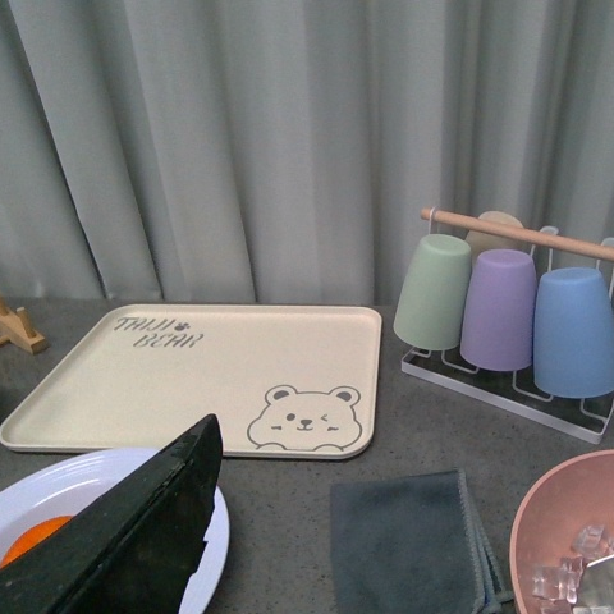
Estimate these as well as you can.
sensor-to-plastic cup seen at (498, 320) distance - 48.9 cm
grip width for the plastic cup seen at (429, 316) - 6.9 cm
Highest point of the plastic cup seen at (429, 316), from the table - 16.3 cm
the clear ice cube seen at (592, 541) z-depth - 35.7 cm
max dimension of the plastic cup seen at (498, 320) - 11.7 cm
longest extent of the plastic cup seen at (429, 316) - 12.1 cm
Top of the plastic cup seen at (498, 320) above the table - 16.4 cm
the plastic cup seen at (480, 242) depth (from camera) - 54.7 cm
